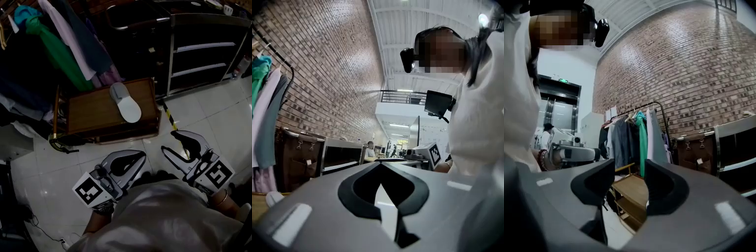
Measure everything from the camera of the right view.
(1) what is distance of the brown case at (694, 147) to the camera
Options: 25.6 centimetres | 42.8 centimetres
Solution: 42.8 centimetres
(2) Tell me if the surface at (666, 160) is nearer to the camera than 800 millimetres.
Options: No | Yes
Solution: Yes
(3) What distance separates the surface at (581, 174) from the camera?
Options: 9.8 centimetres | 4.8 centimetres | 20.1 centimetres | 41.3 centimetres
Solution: 4.8 centimetres
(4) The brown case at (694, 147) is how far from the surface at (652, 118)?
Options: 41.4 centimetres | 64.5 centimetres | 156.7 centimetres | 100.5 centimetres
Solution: 41.4 centimetres
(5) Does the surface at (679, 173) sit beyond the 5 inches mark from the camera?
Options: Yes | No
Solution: No
